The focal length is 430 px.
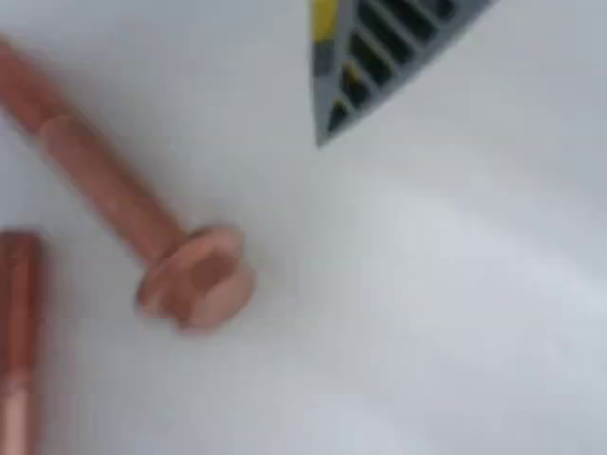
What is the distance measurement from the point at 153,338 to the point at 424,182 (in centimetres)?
11.8

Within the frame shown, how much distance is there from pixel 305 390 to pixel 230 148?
0.095 meters

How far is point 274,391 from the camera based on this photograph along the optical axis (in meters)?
0.163

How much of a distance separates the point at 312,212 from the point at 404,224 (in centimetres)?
3.7

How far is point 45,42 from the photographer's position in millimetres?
146

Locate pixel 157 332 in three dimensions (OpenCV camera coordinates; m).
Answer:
(-0.049, 0.040, 0.157)

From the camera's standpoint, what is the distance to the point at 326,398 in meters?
0.166

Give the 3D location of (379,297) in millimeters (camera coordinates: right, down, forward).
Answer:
(34, 29, 168)

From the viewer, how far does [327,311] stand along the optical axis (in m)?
0.165

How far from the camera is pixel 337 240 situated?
0.165 m

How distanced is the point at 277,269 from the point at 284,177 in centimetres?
3.4

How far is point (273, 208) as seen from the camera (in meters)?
0.160

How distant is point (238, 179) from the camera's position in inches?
6.19

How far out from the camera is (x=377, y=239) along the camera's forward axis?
167 mm

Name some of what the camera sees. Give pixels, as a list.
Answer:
- bolt [143, 213]
